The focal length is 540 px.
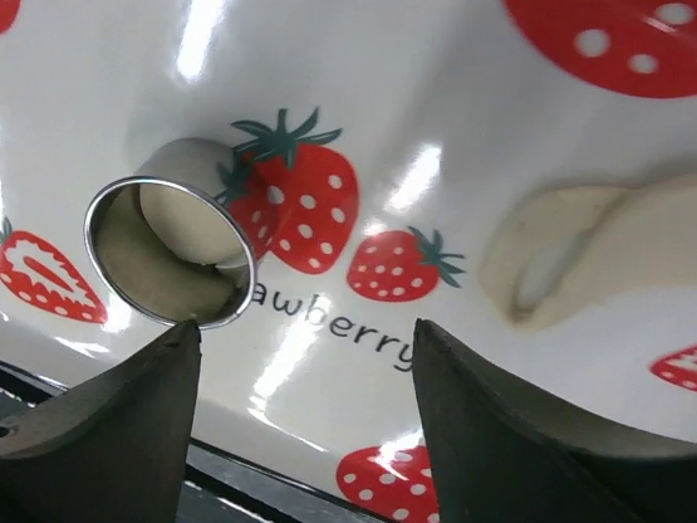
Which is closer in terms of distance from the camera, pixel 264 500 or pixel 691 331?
pixel 691 331

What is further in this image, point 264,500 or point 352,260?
point 264,500

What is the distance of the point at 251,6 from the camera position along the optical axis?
6.29 inches

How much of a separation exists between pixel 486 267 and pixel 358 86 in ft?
0.26

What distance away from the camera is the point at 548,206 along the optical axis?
0.18 meters

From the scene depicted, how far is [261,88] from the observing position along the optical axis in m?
0.17

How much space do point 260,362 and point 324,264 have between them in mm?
67

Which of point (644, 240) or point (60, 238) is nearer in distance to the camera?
point (644, 240)

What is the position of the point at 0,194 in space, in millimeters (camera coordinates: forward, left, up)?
(217, 146, 28)

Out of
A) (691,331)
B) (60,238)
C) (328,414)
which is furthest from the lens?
(328,414)

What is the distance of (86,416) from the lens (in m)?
0.08

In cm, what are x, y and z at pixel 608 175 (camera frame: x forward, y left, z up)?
(17.0, -7.9, 2.6)

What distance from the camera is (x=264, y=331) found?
0.24 metres

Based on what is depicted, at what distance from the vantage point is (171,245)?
0.701 feet

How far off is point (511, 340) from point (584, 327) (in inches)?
1.03

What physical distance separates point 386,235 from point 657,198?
85 millimetres

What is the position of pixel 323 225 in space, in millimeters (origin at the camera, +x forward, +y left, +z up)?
(199, 10, 13)

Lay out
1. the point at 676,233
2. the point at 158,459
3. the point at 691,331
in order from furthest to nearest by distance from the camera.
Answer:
the point at 691,331 > the point at 676,233 > the point at 158,459

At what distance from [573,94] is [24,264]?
232mm

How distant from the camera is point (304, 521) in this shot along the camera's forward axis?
0.33 m

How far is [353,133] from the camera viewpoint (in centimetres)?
17.7

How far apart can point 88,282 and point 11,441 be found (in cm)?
18.8

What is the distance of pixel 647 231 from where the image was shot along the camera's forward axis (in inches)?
6.79
